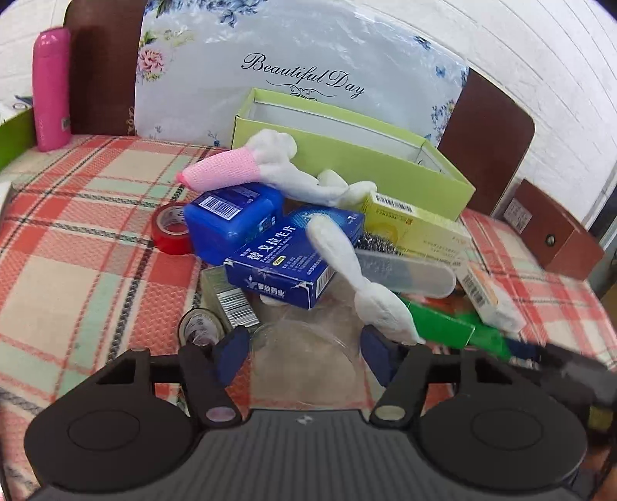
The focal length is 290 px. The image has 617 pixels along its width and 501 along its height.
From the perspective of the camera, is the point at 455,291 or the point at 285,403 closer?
the point at 285,403

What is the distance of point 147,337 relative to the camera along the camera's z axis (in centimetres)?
16.1

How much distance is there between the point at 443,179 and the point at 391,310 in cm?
20.6

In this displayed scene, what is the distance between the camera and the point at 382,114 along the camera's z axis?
1.226 feet

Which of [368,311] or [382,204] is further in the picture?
[382,204]

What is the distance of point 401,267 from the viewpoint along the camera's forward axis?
198 mm

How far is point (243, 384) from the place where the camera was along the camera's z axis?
0.527ft

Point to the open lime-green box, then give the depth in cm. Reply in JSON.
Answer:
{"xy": [347, 154], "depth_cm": 25.5}

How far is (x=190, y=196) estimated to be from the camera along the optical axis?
0.887 ft

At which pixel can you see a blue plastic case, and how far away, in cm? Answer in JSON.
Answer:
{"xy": [231, 220], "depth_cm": 18.0}

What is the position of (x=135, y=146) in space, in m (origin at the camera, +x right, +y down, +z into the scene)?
(-0.232, -0.156, 0.320)

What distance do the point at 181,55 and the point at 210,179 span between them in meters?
0.265

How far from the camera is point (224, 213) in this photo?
0.600 feet

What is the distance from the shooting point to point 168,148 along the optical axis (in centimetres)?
33.7

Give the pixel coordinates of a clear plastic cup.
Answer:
(305, 347)

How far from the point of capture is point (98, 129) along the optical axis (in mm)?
334

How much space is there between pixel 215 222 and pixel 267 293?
5.9 cm

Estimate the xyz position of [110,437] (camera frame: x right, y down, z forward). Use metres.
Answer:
(-0.042, 0.039, 0.043)

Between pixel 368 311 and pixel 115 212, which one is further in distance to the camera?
pixel 115 212

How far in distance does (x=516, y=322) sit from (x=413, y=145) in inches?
11.78
